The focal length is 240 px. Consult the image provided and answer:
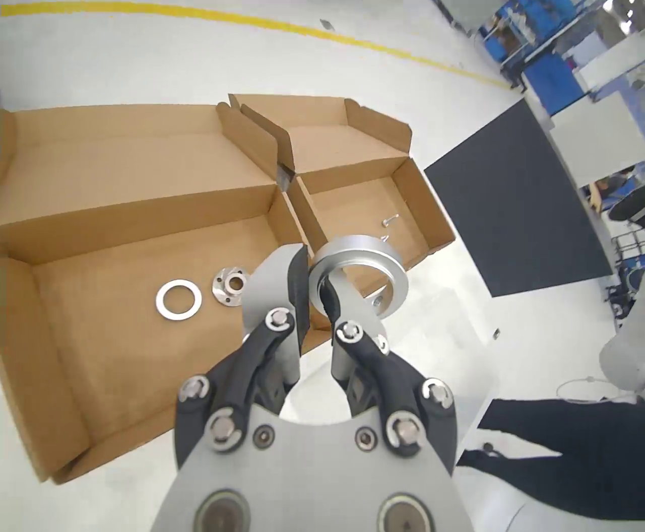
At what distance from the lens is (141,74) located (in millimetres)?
1125

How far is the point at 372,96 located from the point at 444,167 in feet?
4.515

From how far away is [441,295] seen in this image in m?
0.529

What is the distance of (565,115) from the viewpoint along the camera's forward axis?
4330 mm

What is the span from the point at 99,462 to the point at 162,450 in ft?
0.249

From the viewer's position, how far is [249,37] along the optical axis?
5.065ft

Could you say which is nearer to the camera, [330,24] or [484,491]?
[484,491]

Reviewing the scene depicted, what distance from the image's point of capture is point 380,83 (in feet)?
7.195

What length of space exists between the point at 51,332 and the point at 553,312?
382.1 cm

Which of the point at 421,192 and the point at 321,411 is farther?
the point at 421,192

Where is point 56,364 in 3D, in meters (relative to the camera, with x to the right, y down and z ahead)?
(-0.260, 0.096, 0.222)

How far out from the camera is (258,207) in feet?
1.217

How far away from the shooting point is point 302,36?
71.54 inches

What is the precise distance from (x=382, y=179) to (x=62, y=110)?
59.8cm

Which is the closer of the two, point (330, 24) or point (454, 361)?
point (454, 361)

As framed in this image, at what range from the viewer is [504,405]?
1039 mm

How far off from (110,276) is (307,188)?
31.5cm

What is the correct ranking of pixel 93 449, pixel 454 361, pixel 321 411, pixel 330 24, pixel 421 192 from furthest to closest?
pixel 330 24, pixel 421 192, pixel 454 361, pixel 321 411, pixel 93 449

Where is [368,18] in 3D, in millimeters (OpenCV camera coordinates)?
(588, -2760, 2470)

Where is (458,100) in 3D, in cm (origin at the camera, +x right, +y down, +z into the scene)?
(191.0, -223.8, 304.6)

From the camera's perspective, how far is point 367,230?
0.494 meters

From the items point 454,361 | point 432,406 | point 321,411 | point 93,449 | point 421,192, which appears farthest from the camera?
point 421,192

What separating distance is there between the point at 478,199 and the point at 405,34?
10.537 feet
